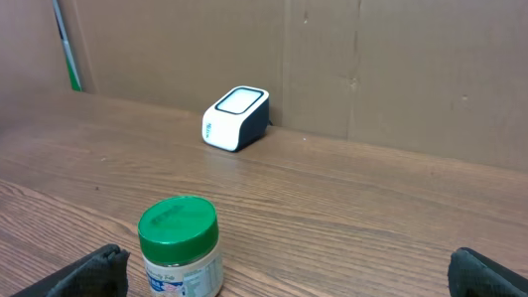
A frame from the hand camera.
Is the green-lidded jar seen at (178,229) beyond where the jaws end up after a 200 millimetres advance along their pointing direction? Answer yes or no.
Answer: No
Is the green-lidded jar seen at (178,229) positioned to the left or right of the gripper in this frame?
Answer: Left
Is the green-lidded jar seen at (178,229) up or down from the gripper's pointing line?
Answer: Down
